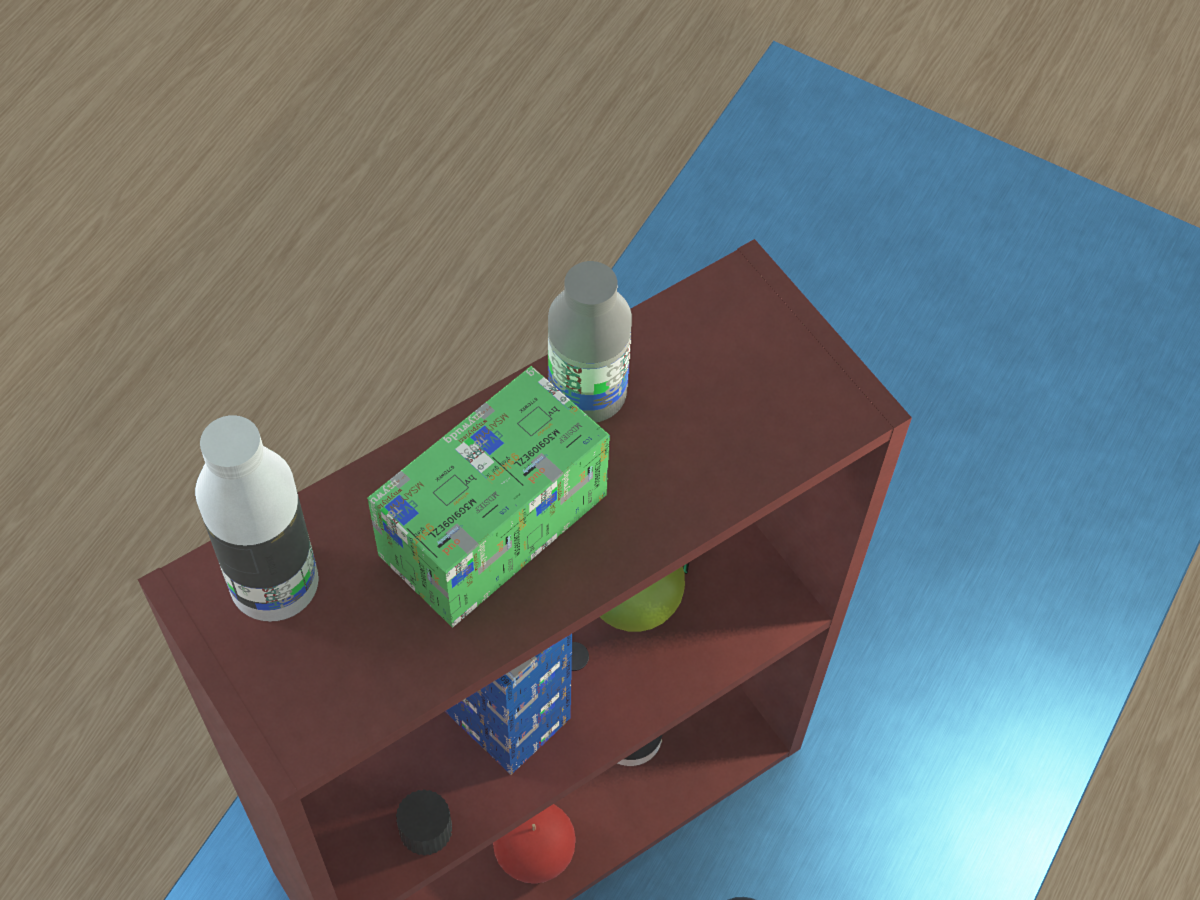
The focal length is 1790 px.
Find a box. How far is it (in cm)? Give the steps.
Location: (490, 495)
Opposite edges: (397, 573), (584, 413)
Span in pixels = √((584 - 397)² + (573 - 413)²) = 246 px
Physical span ≈ 14.1 cm
Depth = focal length × physical span / span in pixels = 1790 × 14.1 / 246 = 102.6 cm
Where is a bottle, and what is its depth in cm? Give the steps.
Location: (590, 341)
Opposite edges: (548, 342), (629, 342)
Span in pixels = 629 - 548 = 81 px
Physical span ≈ 4.7 cm
Depth = focal length × physical span / span in pixels = 1790 × 4.7 / 81 = 103.9 cm
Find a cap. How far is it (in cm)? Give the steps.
Location: (424, 822)
Opposite edges: (424, 790), (424, 854)
Span in pixels = 854 - 790 = 64 px
Physical span ≈ 4.4 cm
Depth = focal length × physical span / span in pixels = 1790 × 4.4 / 64 = 123.1 cm
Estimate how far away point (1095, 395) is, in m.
1.804
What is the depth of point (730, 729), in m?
1.603
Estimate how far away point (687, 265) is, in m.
1.873
